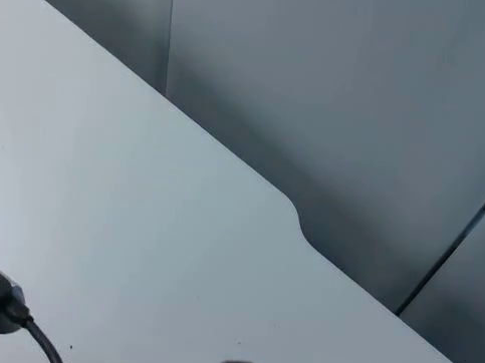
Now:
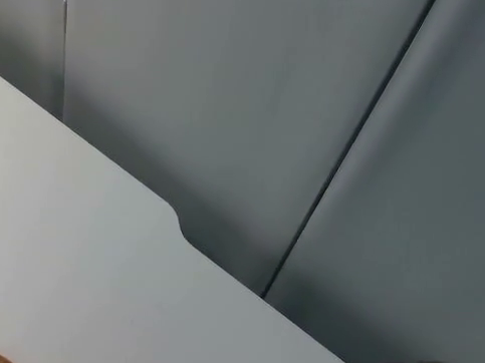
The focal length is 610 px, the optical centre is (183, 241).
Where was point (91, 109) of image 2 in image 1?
[199, 83]
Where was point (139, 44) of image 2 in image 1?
[263, 4]
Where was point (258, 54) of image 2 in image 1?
[428, 13]
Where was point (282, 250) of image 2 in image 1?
[431, 261]
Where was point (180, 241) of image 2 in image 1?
[299, 243]
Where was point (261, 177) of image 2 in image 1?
[412, 172]
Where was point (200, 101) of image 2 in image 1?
[337, 74]
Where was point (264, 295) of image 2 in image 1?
[400, 312]
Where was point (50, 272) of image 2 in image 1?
[148, 276]
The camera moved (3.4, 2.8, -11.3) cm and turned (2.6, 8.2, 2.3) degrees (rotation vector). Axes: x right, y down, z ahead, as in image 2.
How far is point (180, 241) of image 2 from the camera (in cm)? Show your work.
Same point in image 1: (299, 243)
Lens distortion: small
With the camera's turn undone = (299, 243) rotated by (-2.6, -8.2, -2.3) degrees = (211, 268)
Disparity in x = 211 − 180 = 31 px
Pixels from centre = 211 − 183 = 28 px
Depth = (focal length × move right − pixels from centre × move ahead) / disparity = (610 × 3.4 − 28 × (-11.3)) / 31 = (2074 − (-316.4)) / 31 = 2390.4 / 31 = 77.1 cm
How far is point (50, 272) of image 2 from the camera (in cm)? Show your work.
Same point in image 1: (148, 276)
Lens distortion: small
With the camera's turn undone = (148, 276) rotated by (-2.6, -8.2, -2.3) degrees = (61, 308)
Disparity in y = 308 − 272 = 36 px
Pixels from centre = 308 − 241 = 67 px
Depth = (focal length × move down − pixels from centre × move ahead) / disparity = (610 × 2.8 − 67 × (-11.3)) / 36 = (1708 − (-757.1)) / 36 = 2465.1 / 36 = 68.5 cm
